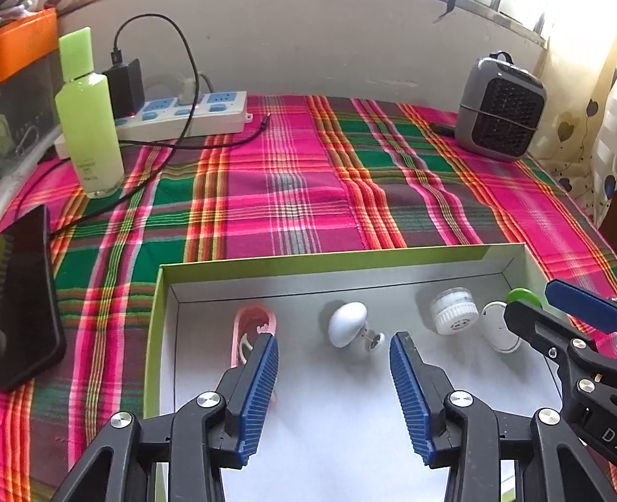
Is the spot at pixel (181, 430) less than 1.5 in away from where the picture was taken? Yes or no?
no
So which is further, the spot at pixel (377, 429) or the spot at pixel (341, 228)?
the spot at pixel (341, 228)
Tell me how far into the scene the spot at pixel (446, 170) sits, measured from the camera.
12.2 in
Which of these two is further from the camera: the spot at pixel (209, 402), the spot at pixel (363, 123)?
the spot at pixel (363, 123)
